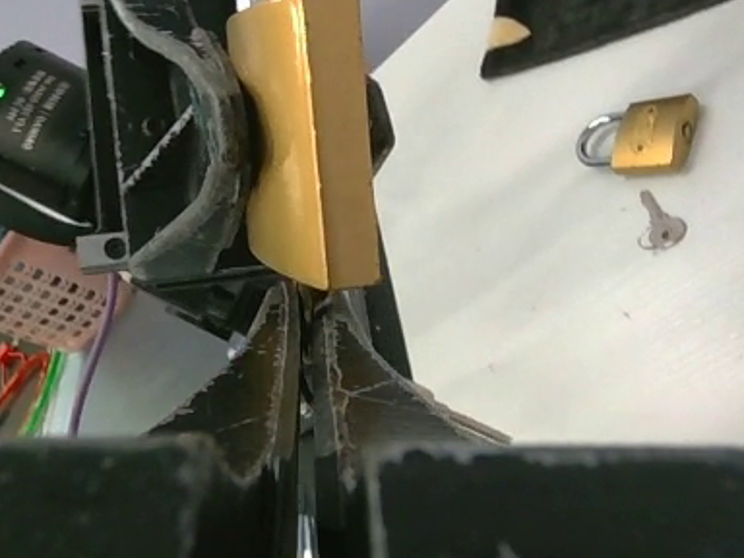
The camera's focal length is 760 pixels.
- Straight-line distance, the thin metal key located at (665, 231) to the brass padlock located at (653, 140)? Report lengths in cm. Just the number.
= 5.5
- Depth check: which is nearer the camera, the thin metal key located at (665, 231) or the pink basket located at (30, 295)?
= thin metal key
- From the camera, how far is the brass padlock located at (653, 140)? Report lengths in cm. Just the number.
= 43.2
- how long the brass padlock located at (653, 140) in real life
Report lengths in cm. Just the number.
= 7.5
